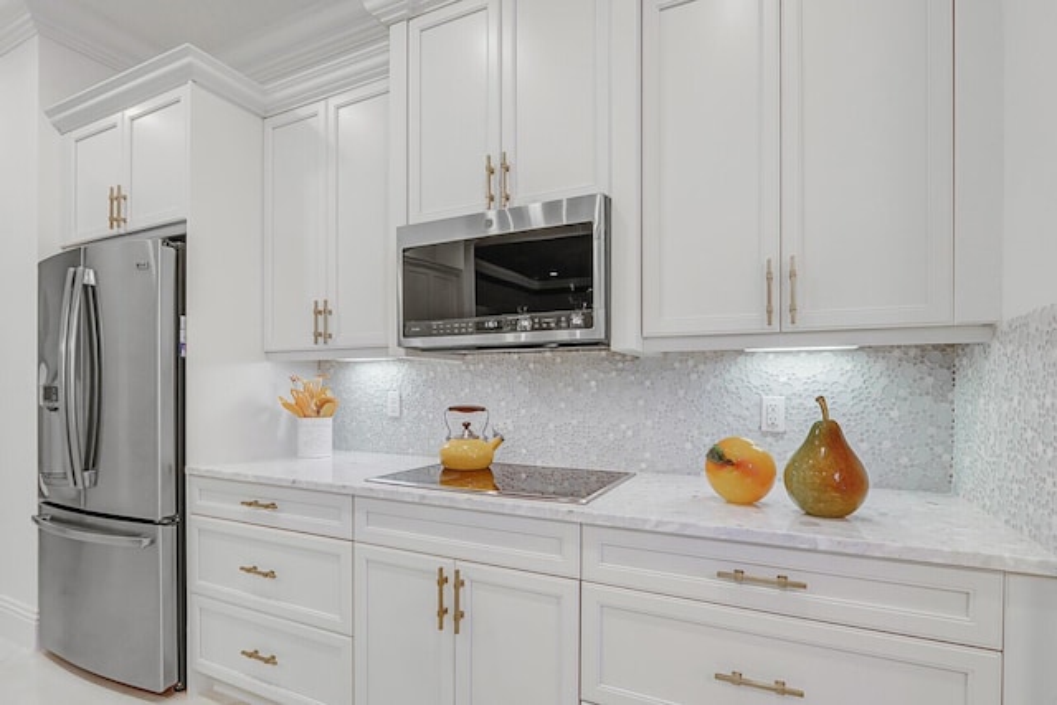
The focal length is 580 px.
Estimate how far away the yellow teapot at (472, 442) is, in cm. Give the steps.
Opposite edges: (471, 404), (471, 472)
Real size ≈ 24.5 cm
Apparent size = 472 − 404 = 68 px
Depth = focal length × real size / apparent size = 580 × 24.5 / 68 = 209.0 cm
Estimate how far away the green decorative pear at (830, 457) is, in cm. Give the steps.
Opposite edges: (822, 396), (822, 519)
Real size ≈ 29.0 cm
Apparent size = 519 − 396 = 123 px
Depth = focal length × real size / apparent size = 580 × 29.0 / 123 = 136.7 cm
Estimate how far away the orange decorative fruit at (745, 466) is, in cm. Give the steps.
Opposite edges: (704, 471), (777, 471)
Real size ≈ 19.2 cm
Apparent size = 777 − 704 = 73 px
Depth = focal length × real size / apparent size = 580 × 19.2 / 73 = 152.5 cm
